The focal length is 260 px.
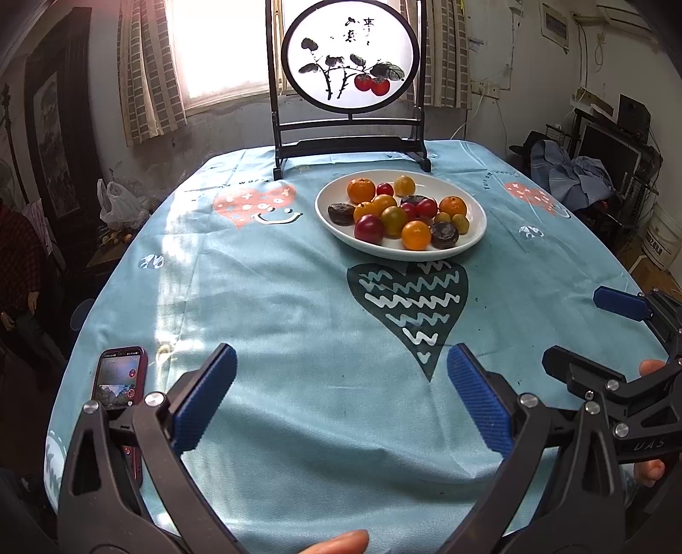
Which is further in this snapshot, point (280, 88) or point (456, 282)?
point (280, 88)

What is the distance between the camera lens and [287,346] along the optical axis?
9.35 inches

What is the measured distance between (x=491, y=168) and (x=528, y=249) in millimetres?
337

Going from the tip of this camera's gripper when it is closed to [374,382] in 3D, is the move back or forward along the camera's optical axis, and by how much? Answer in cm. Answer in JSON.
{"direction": "forward", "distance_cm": 7.9}

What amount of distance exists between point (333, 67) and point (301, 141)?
0.197m

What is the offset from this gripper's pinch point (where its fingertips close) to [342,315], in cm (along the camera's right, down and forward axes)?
(0.1, 1.1, 13.5)

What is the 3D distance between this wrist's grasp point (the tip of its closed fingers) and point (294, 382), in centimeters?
10.9

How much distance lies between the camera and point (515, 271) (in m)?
0.303

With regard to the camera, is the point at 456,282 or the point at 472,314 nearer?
the point at 472,314

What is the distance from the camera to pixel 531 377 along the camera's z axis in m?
0.190

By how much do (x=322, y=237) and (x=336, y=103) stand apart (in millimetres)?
371

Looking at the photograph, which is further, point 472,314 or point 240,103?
point 240,103

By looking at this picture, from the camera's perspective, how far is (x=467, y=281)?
11.51 inches

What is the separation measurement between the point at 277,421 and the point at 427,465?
0.122m

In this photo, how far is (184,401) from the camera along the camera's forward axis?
0.221ft

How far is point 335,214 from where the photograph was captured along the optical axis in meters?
0.363

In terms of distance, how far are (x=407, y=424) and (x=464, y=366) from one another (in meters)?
0.118

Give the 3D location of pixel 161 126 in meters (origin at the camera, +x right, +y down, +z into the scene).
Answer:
(-0.816, -0.654, 0.851)

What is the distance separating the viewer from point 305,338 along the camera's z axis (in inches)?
9.64

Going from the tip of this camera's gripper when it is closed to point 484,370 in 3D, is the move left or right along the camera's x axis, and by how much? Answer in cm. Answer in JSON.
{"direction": "right", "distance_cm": 5.5}

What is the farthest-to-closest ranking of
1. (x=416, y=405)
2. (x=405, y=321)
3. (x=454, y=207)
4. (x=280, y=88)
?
(x=280, y=88)
(x=454, y=207)
(x=405, y=321)
(x=416, y=405)

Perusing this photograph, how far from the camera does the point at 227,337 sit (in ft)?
0.800

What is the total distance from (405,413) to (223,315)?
209 mm

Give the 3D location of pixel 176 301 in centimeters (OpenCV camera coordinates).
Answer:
(-20.4, 3.8, 27.7)

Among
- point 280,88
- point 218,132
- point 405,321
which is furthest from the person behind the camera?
point 218,132

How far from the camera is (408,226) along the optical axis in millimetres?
312

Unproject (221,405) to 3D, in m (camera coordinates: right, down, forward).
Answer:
(-0.103, 0.116, 0.186)
